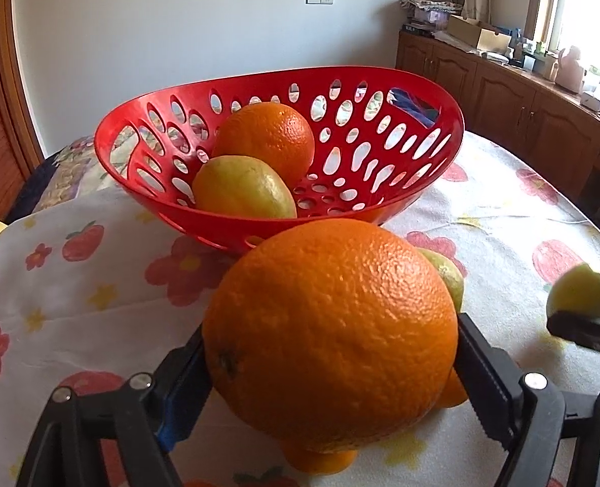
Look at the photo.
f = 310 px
camera-nearest of the point at (374, 37) and the point at (537, 21) - The point at (537, 21).
the point at (159, 6) depth estimate - 1247 millimeters.
nearer the camera, the point at (78, 236) or the point at (537, 117) - The point at (78, 236).
lens-to-point at (143, 320) distance - 186 millimeters.
the point at (469, 114) depth from viewpoint - 1389 millimeters.
estimated 3D distance, the point at (537, 21) to the point at (374, 37) - 1089 millimeters.
